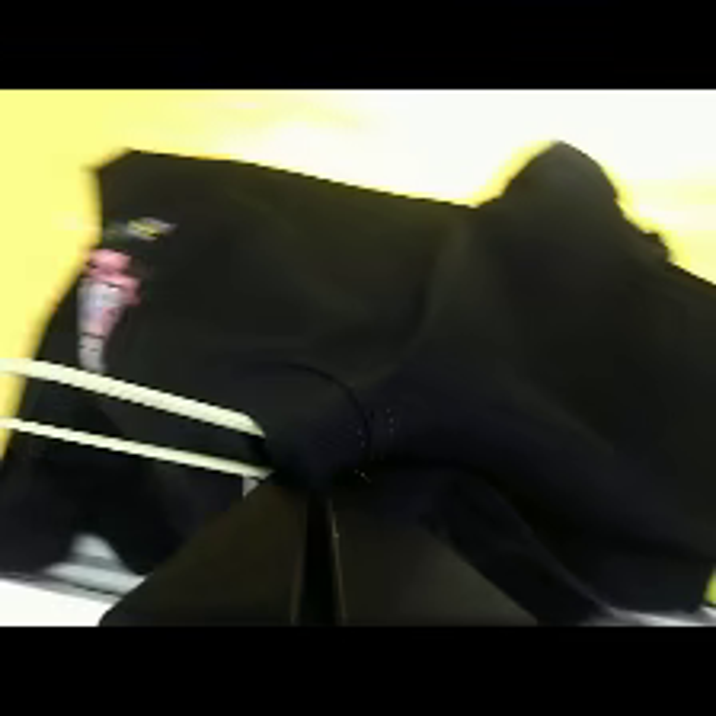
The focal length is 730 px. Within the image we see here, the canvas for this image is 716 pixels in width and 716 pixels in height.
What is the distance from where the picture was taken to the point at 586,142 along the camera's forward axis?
0.449 m

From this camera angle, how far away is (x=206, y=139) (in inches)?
19.37

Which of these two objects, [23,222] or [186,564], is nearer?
[186,564]

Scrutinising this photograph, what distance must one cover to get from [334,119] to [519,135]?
0.386ft

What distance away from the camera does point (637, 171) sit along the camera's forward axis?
44.3 centimetres

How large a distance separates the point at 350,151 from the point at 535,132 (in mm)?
115

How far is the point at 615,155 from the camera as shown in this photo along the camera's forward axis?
0.446m

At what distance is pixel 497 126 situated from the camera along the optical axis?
0.457m

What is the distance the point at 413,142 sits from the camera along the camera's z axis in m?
0.467

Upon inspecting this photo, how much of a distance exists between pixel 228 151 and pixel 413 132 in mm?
122

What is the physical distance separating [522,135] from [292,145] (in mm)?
146

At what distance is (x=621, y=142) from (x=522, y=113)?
0.202 feet

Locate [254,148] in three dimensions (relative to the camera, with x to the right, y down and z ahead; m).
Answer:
(-0.037, -0.165, 0.486)

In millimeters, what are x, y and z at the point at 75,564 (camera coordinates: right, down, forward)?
(-166, 118, 516)

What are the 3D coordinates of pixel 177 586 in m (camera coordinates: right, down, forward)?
(-0.028, 0.039, 0.151)

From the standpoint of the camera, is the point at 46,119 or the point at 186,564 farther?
the point at 46,119

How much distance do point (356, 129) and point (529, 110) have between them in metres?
0.107

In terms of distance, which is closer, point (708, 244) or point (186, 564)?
point (186, 564)

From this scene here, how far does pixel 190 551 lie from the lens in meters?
0.169

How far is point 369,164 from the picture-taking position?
47.3 cm

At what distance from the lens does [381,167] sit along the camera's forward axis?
0.471 metres
